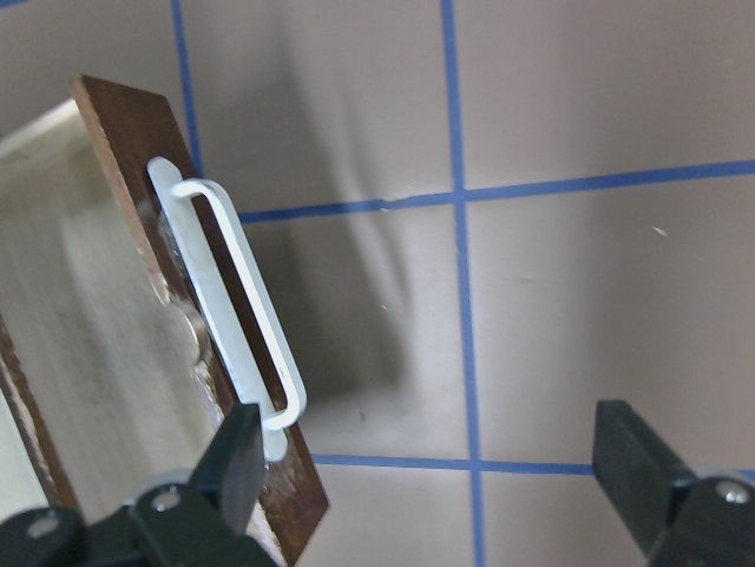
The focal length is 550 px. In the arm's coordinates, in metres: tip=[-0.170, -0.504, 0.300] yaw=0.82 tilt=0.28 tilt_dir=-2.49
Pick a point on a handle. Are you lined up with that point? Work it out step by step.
Handle: at (263, 302)
Spot straight below the gripper: (512, 271)
Gap right in the image ~ -0.136 m
Gap up in the image ~ -0.001 m
Image right, in the arm's axes = (cos(yaw), sin(yaw)) = (cos(0.82), sin(0.82)) = (0.682, 0.731)
Image up, in the arm's axes = (-sin(yaw), cos(yaw)) = (-0.731, 0.682)
Move = gap right * image right + gap up * image up = -0.136 * (0.682, 0.731) + (-0.001) * (-0.731, 0.682) = (-0.092, -0.100) m
Target = tip + move = (-0.170, -0.504) + (-0.092, -0.100) = (-0.262, -0.604) m
Distance to move = sqrt((-0.092)**2 + (-0.100)**2) = 0.136 m
Lined up (within 0.02 m)? 0.136 >= 0.02, so no
